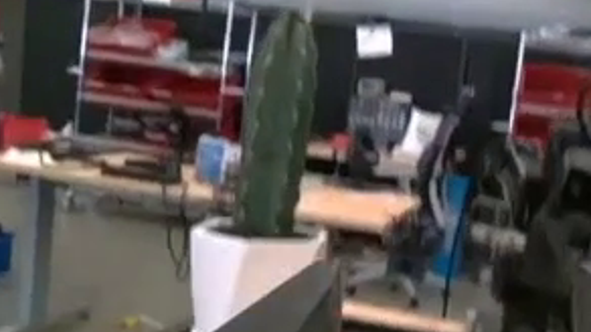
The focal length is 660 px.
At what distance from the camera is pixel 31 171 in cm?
240.5

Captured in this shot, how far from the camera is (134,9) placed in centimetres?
532.6

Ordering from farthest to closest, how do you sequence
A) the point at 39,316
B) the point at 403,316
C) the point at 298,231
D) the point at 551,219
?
the point at 39,316
the point at 403,316
the point at 298,231
the point at 551,219

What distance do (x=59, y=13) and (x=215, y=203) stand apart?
375.8 centimetres

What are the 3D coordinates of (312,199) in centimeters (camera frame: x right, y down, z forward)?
(6.8, 11.8, 232.9)

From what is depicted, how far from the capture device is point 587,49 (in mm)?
4670

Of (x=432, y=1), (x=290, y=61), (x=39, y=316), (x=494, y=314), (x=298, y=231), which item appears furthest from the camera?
(x=432, y=1)

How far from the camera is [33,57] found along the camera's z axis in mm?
5394

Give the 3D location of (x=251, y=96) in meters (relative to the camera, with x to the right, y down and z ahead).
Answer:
(-0.041, -0.071, 0.684)

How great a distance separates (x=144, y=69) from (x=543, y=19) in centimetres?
305.6

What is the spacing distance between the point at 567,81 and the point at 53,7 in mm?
3915

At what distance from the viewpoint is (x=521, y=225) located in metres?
0.550

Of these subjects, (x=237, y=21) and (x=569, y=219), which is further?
(x=237, y=21)

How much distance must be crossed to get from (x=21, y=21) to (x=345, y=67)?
2509 mm

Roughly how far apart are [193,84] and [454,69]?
196.3 centimetres

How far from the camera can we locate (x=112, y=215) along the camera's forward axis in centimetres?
528.2

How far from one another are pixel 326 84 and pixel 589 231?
460.2 cm

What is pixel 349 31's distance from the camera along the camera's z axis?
16.665ft

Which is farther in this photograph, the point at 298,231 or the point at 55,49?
the point at 55,49

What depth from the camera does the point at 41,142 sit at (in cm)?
275.1

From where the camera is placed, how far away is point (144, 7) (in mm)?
5312

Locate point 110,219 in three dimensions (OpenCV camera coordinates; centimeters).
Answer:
(-134.9, 40.3, 515.1)
